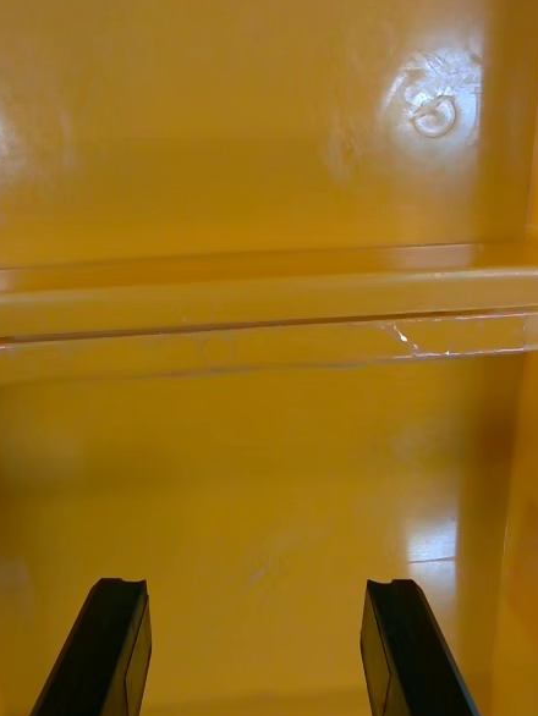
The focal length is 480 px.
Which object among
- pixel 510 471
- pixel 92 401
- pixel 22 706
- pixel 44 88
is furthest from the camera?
pixel 22 706

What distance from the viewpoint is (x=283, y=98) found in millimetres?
207

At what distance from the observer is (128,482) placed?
24.9cm

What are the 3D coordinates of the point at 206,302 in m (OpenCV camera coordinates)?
(-0.021, -0.019, 0.164)

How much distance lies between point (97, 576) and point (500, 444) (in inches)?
9.10

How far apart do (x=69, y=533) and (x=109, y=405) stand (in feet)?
0.257

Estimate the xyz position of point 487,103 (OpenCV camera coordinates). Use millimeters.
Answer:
(96, -112, 213)

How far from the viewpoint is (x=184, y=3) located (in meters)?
0.194

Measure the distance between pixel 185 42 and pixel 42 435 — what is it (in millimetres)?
192

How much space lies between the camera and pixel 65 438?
241 millimetres

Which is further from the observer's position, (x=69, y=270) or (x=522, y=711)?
(x=522, y=711)

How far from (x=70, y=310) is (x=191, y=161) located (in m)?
0.092

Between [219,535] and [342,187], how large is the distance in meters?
0.189

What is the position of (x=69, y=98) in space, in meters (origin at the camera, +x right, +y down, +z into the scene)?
(-0.085, -0.110, 0.201)

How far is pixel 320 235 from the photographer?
22.3 cm

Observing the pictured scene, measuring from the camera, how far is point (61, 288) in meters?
0.164

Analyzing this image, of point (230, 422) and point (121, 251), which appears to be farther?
point (230, 422)

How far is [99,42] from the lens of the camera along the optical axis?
0.643ft

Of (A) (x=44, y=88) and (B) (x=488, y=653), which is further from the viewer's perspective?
(B) (x=488, y=653)

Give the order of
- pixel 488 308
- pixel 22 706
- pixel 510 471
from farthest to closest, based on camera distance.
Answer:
pixel 22 706
pixel 510 471
pixel 488 308

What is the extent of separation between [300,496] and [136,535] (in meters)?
0.091

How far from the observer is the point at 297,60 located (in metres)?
0.203

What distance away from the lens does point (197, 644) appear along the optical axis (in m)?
0.280
